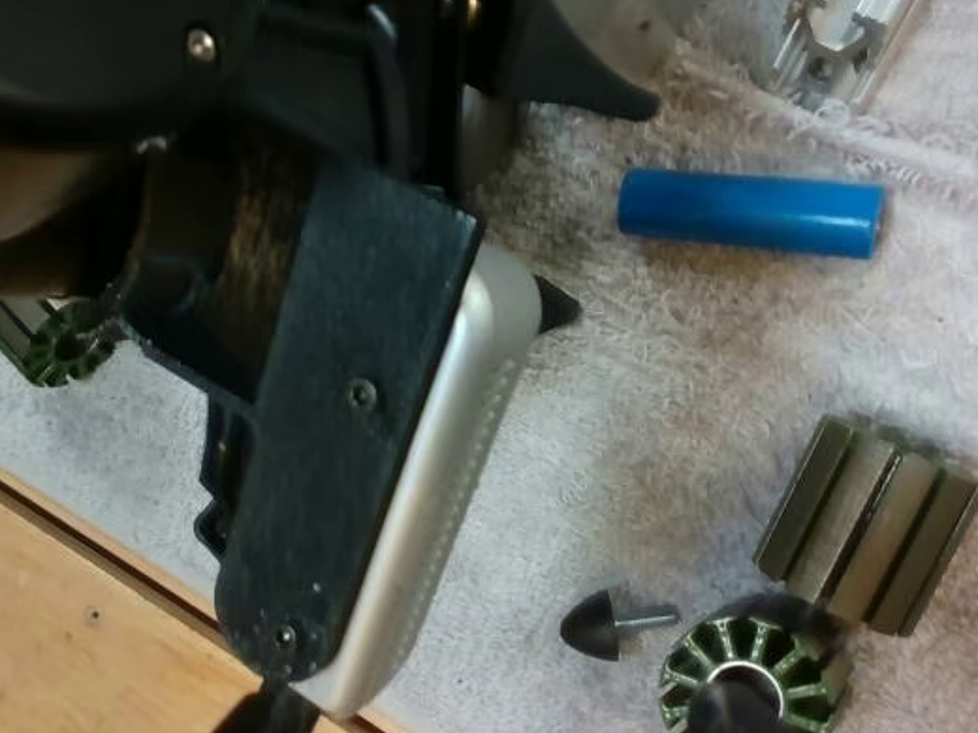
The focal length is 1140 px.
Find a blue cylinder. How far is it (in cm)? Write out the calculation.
Location: (762, 213)
Endpoints: (618, 198), (879, 223)
Size in pixels = sqrt((879 - 618)^2 + (223 - 198)^2) = 262 px
Physical size ≈ 6.5 cm
Distance = focal length * physical size / size in pixels = 1140 * 6.5 / 262 = 28.3 cm
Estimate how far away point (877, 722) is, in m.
0.29
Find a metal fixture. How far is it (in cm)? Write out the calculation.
Location: (869, 523)
Endpoints: (825, 608), (907, 450)
Size in pixels = sqrt((907 - 825)^2 + (608 - 450)^2) = 178 px
Physical size ≈ 4.0 cm
Distance = focal length * physical size / size in pixels = 1140 * 4.0 / 178 = 25.6 cm
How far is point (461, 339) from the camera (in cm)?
16.4
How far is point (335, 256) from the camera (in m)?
0.17
